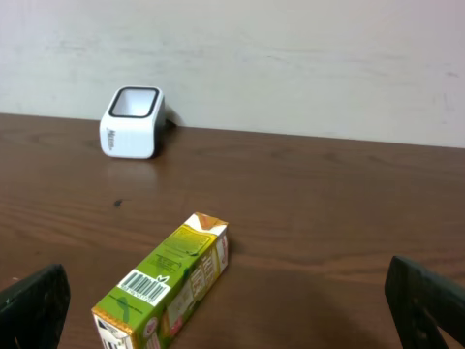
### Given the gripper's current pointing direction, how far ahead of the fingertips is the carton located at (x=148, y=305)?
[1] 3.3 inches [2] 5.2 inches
1

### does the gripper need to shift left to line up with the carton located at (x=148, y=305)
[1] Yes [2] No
1

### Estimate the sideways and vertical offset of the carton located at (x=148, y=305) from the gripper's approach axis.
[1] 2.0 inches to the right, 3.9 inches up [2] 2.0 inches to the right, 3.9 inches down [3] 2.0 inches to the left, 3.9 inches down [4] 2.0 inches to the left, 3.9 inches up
3

